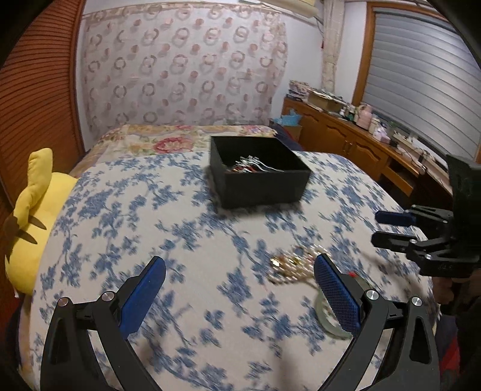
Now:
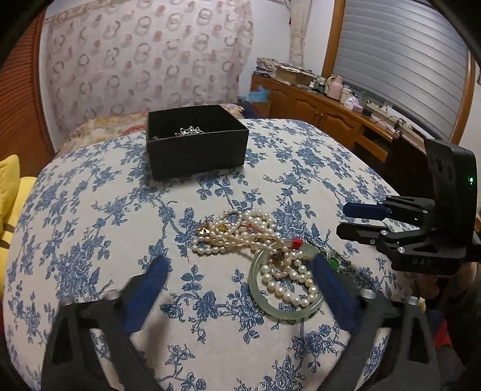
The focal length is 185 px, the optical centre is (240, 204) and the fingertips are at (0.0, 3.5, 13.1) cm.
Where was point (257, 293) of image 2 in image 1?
[322, 316]
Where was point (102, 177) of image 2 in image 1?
[162, 195]
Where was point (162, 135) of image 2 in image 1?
[226, 163]
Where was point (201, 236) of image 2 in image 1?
[275, 267]
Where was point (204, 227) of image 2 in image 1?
[277, 259]
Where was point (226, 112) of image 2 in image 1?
[285, 147]
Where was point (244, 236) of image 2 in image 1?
[310, 268]
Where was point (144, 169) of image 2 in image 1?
[210, 194]
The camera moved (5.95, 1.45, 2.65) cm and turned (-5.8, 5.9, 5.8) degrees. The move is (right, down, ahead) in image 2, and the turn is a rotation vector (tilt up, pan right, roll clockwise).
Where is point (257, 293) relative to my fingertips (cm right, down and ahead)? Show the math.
Same point in image 1: (322, 316)
Lens distortion: too large to triangulate
Depth by eye ≈ 13.3 cm
Right of the camera ≈ 1.4 cm
Down from the camera ≈ 6.9 cm
From the fingertips = (right, down, depth) − fingertips = (1.4, 6.9, 13.3) − (0.0, 3.5, 13.1) = (1.4, 3.4, 0.2) cm
Between the fingers? no
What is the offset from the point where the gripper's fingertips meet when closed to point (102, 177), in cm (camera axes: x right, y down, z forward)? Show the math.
Same point in image 1: (162, 195)
Lens distortion: too large to triangulate
Depth by eye ≈ 21.3 cm
Right of the camera ≈ -20.1 cm
Down from the camera ≈ -4.0 cm
From the fingertips = (right, down, depth) − fingertips = (-20.1, -4.0, 21.3) − (0.0, 3.5, 13.1) = (-20.1, -7.5, 8.2) cm
Between the fingers? no
